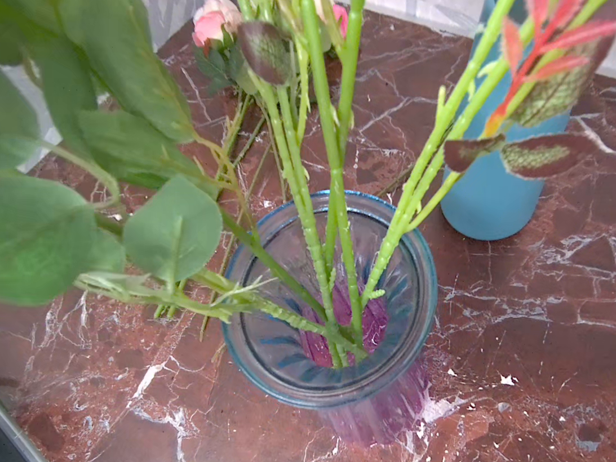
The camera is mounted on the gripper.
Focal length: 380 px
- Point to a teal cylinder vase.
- column 493, row 192
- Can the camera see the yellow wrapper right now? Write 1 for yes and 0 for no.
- 0
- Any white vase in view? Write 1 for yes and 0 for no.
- 0
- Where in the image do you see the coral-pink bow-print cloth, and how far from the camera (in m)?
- I can't find the coral-pink bow-print cloth in this picture.
